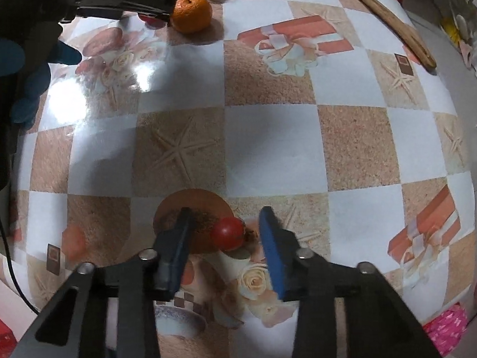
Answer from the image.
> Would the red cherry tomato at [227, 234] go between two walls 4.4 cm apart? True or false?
true
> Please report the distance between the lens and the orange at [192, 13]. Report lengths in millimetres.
141
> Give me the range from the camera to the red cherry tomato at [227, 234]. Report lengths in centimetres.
11.0
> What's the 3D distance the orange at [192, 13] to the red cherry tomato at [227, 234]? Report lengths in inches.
6.3
